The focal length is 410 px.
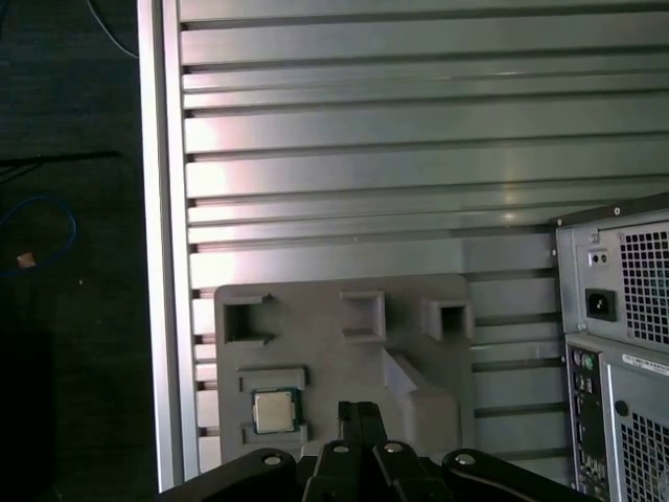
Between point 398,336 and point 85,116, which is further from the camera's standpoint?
point 85,116

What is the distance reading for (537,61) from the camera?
14.74 inches

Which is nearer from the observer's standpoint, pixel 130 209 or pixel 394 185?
pixel 394 185

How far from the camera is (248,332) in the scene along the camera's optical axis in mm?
352

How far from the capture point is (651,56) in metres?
0.378

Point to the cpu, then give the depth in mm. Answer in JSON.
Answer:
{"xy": [274, 412], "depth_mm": 337}

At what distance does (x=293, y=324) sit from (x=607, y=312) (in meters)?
0.251

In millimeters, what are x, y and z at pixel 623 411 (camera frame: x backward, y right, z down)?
(-288, 203, 109)

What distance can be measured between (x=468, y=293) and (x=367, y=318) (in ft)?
0.304

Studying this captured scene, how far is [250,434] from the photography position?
34.0 cm

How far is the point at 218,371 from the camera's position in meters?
0.351

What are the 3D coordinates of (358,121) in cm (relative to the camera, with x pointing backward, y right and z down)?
(-36.7, 2.1, -12.0)

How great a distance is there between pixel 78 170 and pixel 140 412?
738 millimetres

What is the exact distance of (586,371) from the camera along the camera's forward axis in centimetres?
32.7

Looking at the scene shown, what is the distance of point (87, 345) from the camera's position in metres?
1.198

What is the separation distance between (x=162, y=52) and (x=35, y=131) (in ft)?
3.749

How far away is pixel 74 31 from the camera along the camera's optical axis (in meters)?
1.231

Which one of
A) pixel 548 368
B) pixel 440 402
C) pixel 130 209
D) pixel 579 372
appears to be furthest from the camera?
pixel 130 209
